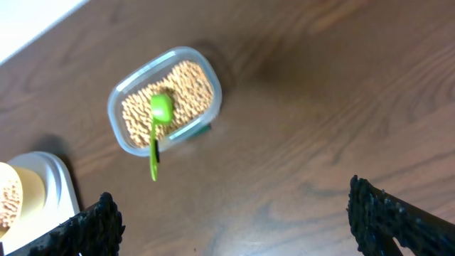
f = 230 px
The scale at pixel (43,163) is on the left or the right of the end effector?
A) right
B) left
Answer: B
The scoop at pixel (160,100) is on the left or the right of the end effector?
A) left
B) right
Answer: A
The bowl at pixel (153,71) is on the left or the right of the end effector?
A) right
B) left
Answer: B
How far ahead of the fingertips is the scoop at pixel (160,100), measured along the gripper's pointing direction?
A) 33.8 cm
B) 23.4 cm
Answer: B
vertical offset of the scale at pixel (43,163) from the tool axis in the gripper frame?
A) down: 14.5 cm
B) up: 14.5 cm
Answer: A
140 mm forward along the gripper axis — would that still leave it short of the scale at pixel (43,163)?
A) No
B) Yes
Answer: B
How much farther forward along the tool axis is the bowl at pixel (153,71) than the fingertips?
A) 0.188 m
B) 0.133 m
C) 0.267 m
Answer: C
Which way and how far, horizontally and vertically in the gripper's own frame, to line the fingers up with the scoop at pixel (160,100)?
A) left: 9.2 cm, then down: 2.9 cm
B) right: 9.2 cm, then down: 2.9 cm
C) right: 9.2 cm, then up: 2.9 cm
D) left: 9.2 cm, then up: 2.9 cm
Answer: A
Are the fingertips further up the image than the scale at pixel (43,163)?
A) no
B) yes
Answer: A
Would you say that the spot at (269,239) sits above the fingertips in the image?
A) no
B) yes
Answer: A
